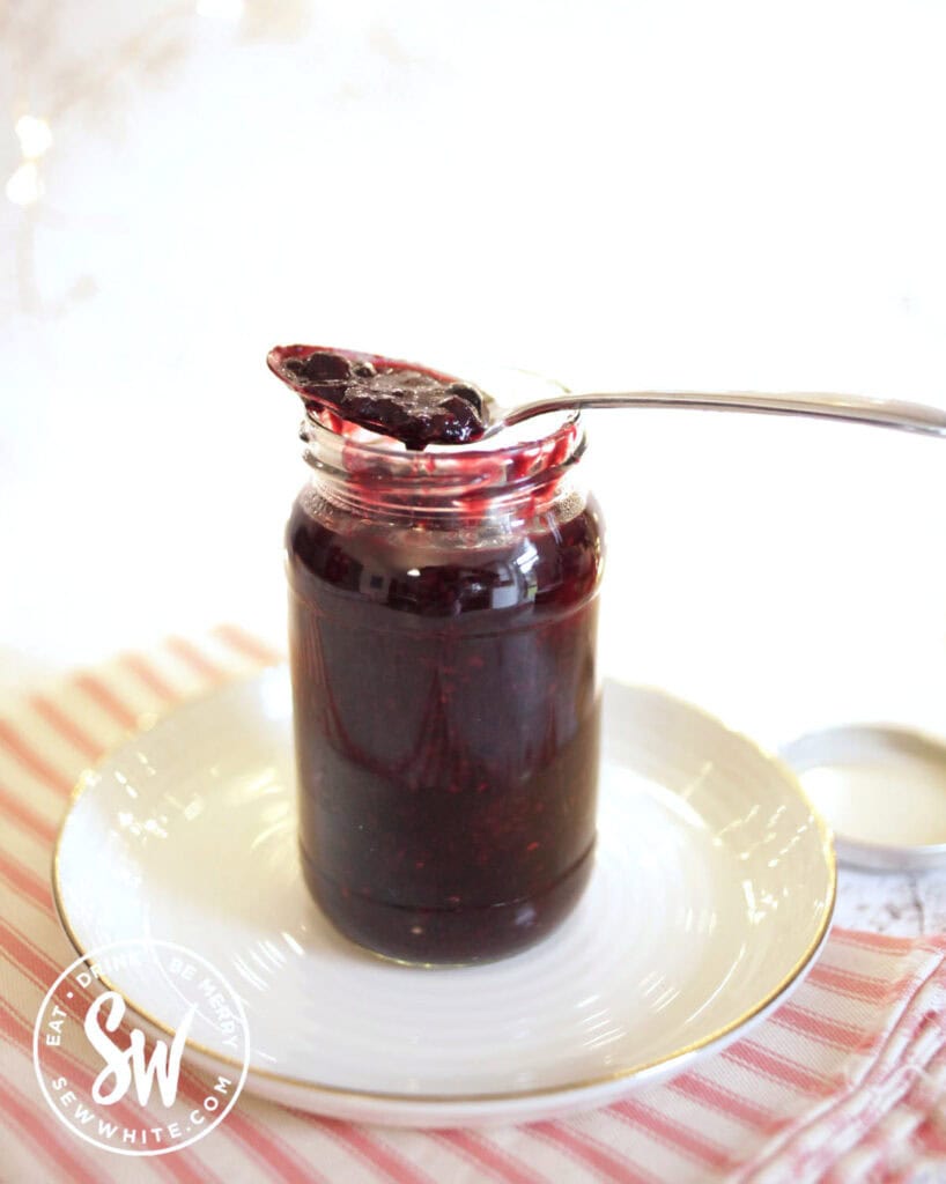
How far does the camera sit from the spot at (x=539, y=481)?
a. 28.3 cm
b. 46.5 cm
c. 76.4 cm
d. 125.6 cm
b
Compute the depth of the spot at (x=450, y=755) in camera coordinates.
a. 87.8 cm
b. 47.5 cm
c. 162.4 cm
b
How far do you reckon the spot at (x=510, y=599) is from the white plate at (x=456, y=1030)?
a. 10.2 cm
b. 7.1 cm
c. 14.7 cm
a
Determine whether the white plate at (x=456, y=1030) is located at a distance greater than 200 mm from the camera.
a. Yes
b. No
a
